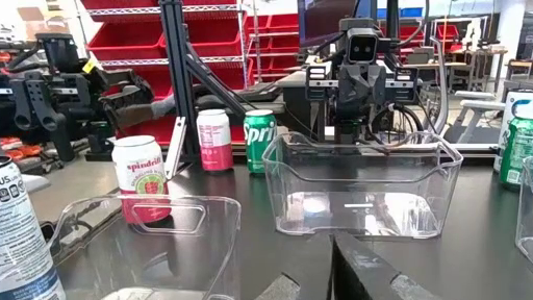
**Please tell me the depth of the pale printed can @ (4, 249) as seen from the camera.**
Relative to the camera, the pale printed can @ (4, 249) sits at a depth of 28.6 centimetres.

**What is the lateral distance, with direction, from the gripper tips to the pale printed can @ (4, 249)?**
The lateral shift required before the jaws line up with the pale printed can @ (4, 249) is 26.1 centimetres left.

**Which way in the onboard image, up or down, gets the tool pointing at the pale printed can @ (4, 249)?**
In my own camera frame, to point at the pale printed can @ (4, 249) I have to go down.

